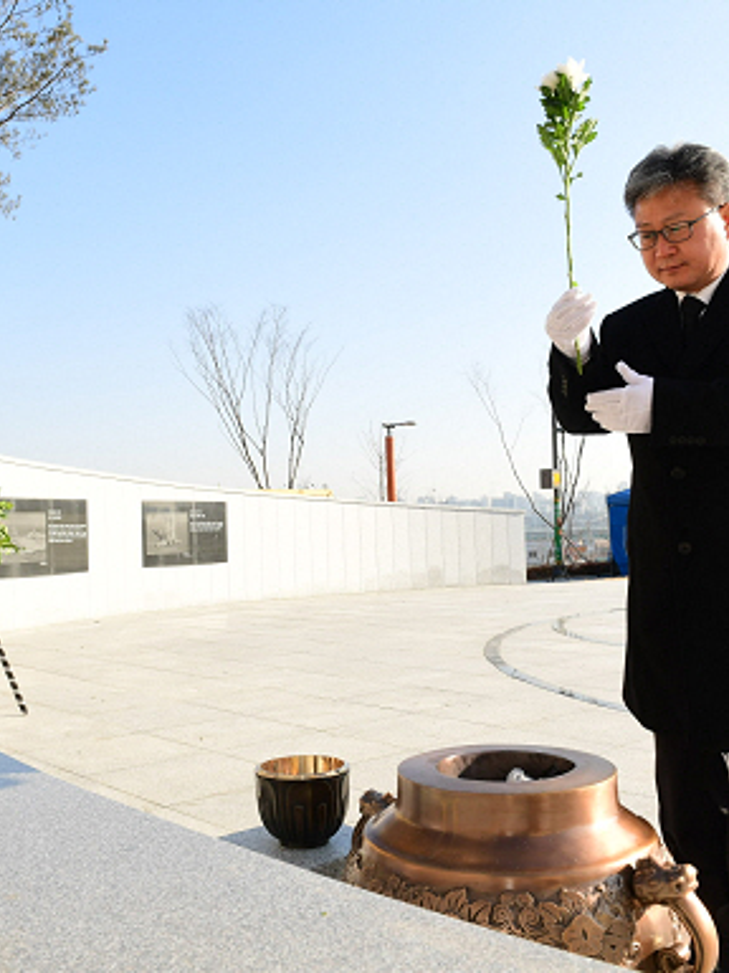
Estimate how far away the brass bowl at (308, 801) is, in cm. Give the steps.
Endpoints: (256, 799), (349, 799)
Actual size: about 26.8 cm
Size in pixels = 349 - 256 = 93 px
Focal length: about 1010 px
Depth = focal length * actual size / size in pixels = 1010 * 26.8 / 93 = 291.1 cm
